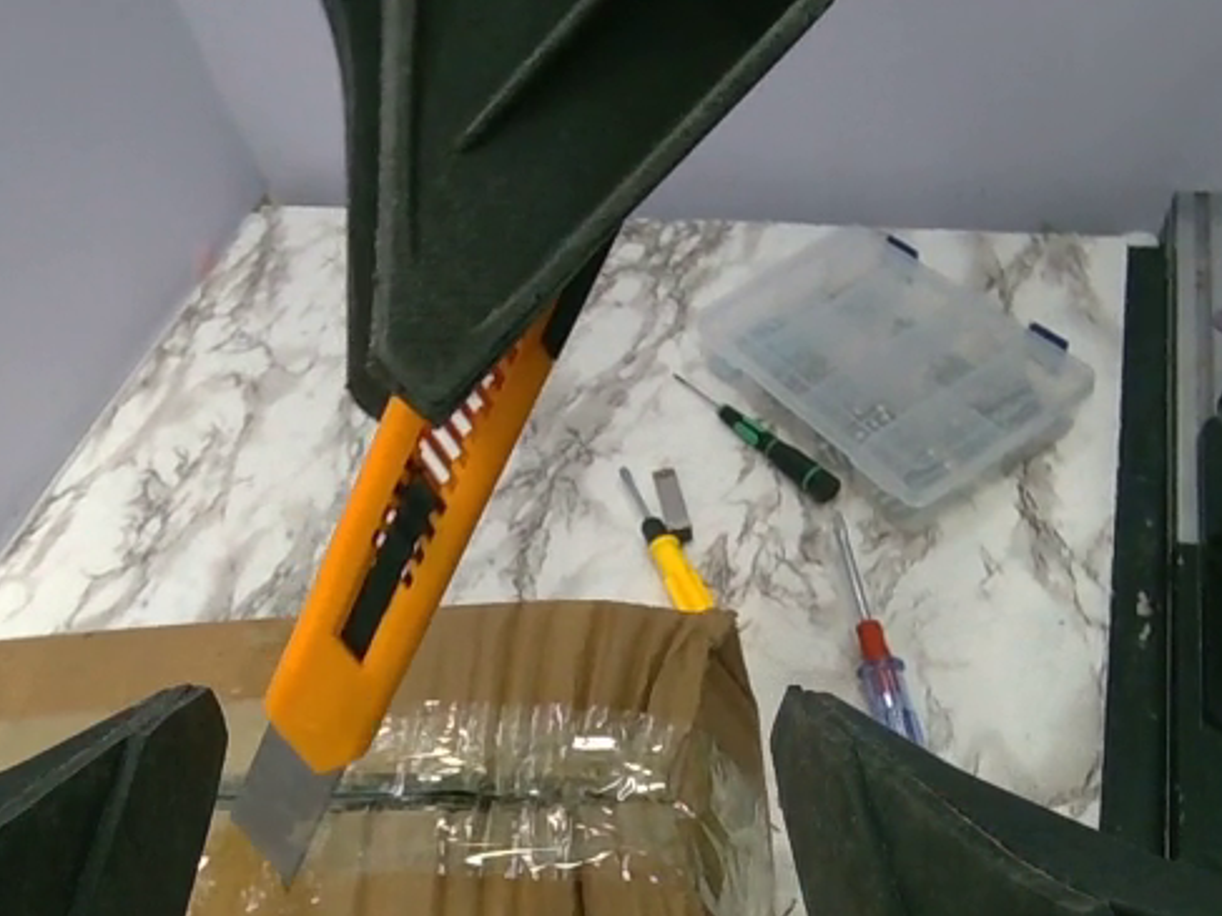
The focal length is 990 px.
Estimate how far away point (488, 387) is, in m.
0.171
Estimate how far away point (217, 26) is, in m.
0.792
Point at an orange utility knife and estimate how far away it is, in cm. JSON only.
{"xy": [427, 478], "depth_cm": 17.3}
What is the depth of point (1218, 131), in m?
0.621
